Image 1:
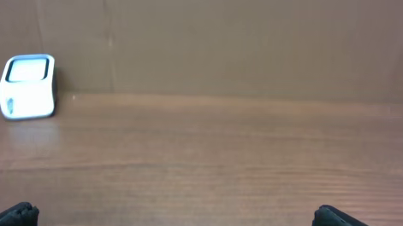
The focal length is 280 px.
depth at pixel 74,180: 36 cm.
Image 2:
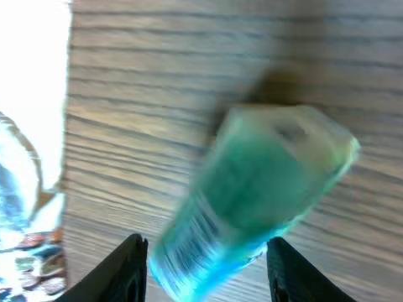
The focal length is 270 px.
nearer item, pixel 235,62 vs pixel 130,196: Pixel 235,62.
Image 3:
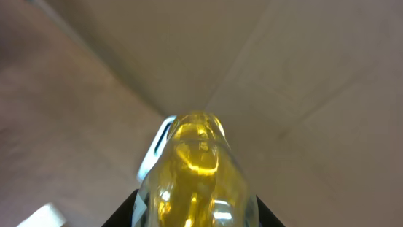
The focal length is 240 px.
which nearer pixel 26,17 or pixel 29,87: Pixel 29,87.
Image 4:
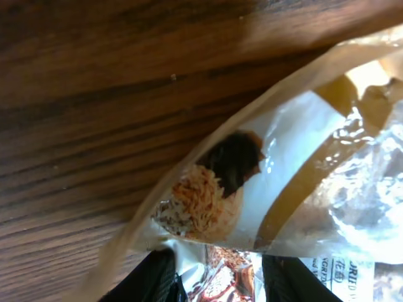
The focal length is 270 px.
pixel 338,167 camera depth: 7 cm.
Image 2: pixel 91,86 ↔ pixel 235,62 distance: 7 cm.
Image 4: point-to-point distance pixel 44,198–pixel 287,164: 7 cm.
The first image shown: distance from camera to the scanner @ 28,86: 47 cm.
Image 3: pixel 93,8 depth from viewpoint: 55 cm.
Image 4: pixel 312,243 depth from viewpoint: 9 cm.
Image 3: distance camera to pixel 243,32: 35 cm.
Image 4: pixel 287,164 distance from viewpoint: 7 cm.
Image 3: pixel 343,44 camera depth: 29 cm.
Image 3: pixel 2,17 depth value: 60 cm.
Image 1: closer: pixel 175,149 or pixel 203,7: Pixel 175,149.
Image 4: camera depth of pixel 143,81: 6 cm.
